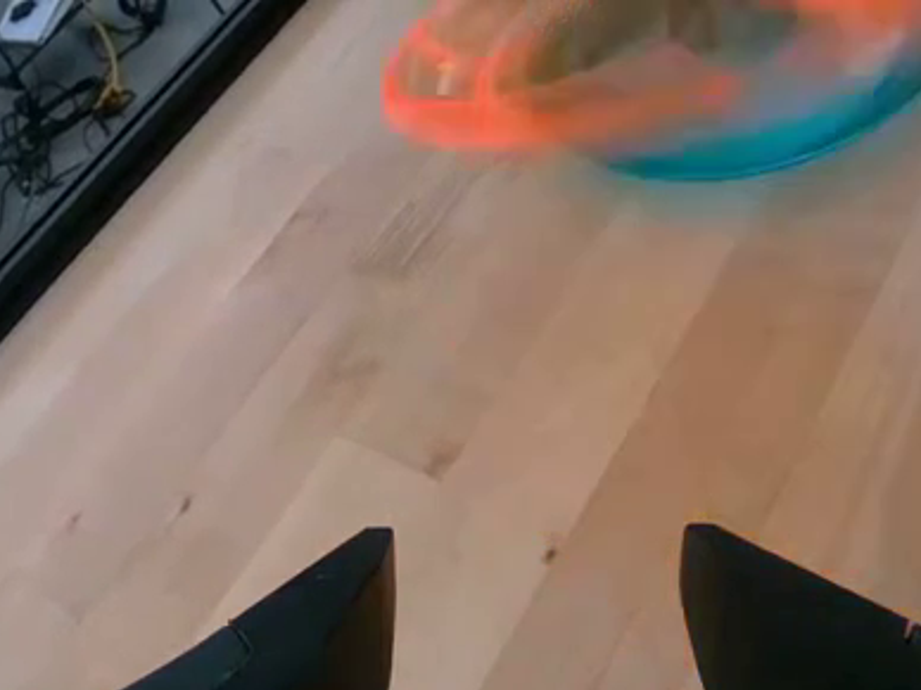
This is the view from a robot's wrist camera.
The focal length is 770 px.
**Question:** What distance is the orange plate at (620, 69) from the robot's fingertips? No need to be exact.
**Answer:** approx 11 inches

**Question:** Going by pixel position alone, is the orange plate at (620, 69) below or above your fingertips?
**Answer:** above

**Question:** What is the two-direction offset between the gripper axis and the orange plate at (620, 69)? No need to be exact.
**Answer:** 2 inches to the right / 4 inches up

